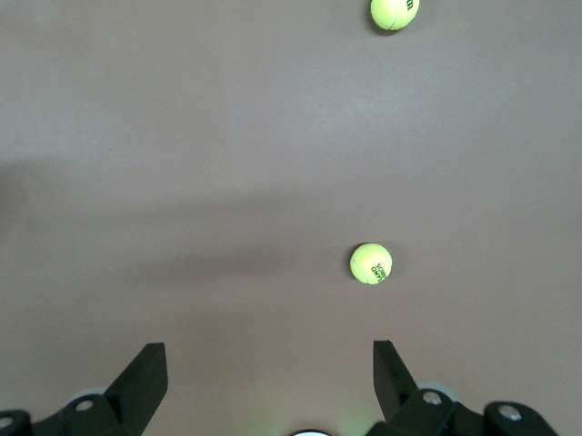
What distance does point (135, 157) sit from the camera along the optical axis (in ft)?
1.971

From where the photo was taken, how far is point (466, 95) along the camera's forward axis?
0.567m

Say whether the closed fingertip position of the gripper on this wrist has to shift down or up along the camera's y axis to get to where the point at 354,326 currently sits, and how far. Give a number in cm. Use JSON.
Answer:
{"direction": "down", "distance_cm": 14.1}

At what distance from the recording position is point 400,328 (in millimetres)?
656

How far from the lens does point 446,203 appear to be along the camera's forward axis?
1.984 feet

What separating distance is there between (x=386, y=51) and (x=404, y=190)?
227mm

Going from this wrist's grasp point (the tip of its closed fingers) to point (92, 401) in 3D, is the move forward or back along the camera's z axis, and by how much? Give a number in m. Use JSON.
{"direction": "back", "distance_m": 0.059}

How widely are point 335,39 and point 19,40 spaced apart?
51.1 cm

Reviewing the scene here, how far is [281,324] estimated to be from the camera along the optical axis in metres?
0.659

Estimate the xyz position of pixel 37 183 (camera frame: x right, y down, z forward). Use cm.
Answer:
(-44.9, -6.3, 61.3)

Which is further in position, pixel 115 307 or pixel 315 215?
pixel 115 307

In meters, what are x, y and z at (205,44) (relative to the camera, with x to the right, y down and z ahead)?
(-0.140, -0.281, 0.561)

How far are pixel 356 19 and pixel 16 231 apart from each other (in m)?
0.692

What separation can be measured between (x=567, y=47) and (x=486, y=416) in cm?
67.0

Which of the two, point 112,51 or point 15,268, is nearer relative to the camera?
point 112,51

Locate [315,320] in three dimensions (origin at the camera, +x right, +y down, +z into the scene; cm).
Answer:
(4.1, 18.8, 65.6)

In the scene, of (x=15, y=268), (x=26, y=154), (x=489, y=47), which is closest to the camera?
(x=489, y=47)

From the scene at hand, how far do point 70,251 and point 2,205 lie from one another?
14.0 centimetres

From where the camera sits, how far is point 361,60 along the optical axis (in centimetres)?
56.0

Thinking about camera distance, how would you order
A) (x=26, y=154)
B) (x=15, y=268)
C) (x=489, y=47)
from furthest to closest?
(x=15, y=268)
(x=26, y=154)
(x=489, y=47)

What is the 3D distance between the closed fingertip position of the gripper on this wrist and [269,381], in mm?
584

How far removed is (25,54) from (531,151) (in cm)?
85.1

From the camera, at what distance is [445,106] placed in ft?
1.875

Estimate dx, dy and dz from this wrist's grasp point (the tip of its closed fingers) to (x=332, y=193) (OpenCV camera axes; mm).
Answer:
(78, -105, 442)

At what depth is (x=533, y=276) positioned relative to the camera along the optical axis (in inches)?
24.71

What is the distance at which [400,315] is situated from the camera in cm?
65.0

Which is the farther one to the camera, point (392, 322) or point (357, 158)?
point (392, 322)
